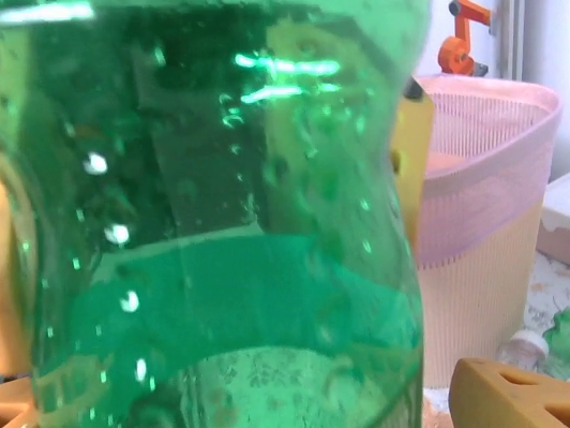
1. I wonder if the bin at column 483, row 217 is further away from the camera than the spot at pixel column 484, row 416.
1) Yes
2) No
1) Yes
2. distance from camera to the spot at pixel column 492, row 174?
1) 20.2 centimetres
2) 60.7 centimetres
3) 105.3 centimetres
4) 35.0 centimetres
4) 35.0 centimetres
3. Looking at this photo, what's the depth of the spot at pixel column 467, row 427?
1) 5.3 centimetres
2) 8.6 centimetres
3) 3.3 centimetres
2) 8.6 centimetres
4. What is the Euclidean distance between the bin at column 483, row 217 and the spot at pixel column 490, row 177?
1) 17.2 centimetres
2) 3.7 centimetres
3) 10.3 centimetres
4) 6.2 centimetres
2) 3.7 centimetres
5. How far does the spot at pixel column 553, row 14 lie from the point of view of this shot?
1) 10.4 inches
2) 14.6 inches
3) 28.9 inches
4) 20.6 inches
3) 28.9 inches
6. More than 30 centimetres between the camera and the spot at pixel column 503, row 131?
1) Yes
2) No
1) Yes
